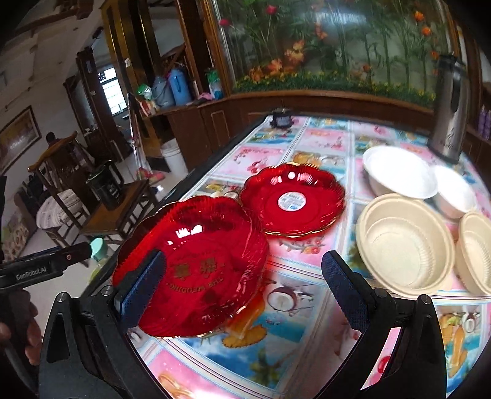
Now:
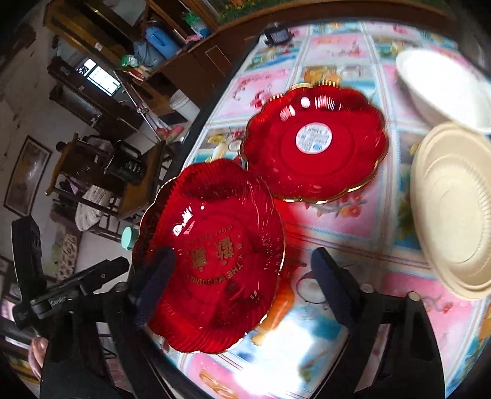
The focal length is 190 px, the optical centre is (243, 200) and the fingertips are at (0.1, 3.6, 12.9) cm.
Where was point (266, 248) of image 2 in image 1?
[248, 268]
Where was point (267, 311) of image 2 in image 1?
[239, 316]
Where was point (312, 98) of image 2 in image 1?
[297, 173]
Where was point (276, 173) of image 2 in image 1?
[261, 219]
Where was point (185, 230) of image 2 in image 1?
[172, 247]
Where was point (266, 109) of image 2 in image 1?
[261, 173]
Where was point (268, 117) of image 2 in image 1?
[262, 180]
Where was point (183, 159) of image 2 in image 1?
[181, 193]
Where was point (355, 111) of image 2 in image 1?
[326, 188]
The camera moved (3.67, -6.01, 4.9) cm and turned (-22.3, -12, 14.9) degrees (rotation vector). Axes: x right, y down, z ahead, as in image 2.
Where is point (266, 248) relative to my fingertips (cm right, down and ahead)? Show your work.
Same point in image 1: (248, 268)
Lens distortion: small
Corrected for the turn = (248, 268) rotated by (22.3, 12, -14.9) degrees = (295, 184)
Parallax in y = 184 − 248 = -64 px
Pixels from centre = 184 − 200 = -16 px
Depth = (focal length × move down − pixels from centre × move ahead) / parallax = (190 × (-6.01) − (-16) × 4.9) / (-64) = (-1141.9 − (-78.4)) / (-64) = -1063.5 / (-64) = 16.6 cm
Right of the camera = (x − centre x) × depth / focal length = (266 − 243) × 16.6 / 190 = 2.0 cm
Down from the camera = (y − centre y) × depth / focal length = (248 − 200) × 16.6 / 190 = 4.2 cm
Offset = (right, down, depth) − fingertips = (2.0, 4.2, 16.6) − (0.1, 3.6, 12.9) = (1.9, 0.6, 3.7) cm
Between the fingers? no
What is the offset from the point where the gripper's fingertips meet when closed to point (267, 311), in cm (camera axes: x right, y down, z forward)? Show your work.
Same point in image 1: (239, 316)
Lens distortion: significant, but it mostly cancels in the depth
Corrected for the turn = (239, 316) rotated by (22.3, 12, -14.9) degrees = (295, 226)
Parallax in y = 226 − 311 = -85 px
Pixels from centre = 226 − 200 = 26 px
Depth = (focal length × move down − pixels from centre × move ahead) / parallax = (190 × (-6.01) − 26 × 4.9) / (-85) = (-1141.9 − 127.4) / (-85) = -1269.3 / (-85) = 14.9 cm
Right of the camera ≈ 2.2 cm
Down from the camera ≈ 10.0 cm
Offset = (right, down, depth) − fingertips = (2.2, 10.0, 14.9) − (0.1, 3.6, 12.9) = (2.1, 6.4, 2.0) cm
Between the fingers? no
